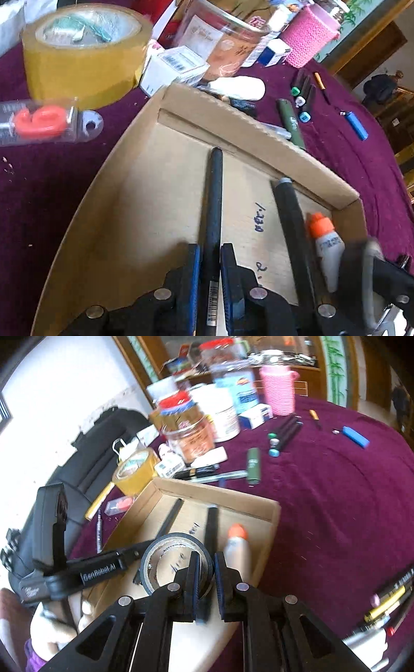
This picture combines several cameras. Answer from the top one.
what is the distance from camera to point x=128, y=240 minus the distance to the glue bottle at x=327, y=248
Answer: Around -1.3 inches.
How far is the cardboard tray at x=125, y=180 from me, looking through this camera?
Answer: Around 5.1 inches.
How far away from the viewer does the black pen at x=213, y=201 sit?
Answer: Around 5.6 inches.
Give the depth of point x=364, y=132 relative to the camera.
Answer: Around 15.8 inches.
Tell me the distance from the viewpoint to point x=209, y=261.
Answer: Around 4.5 inches.
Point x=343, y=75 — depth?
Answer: Around 155.1 inches.
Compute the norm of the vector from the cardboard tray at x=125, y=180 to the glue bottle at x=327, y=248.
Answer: Around 6.2 inches.
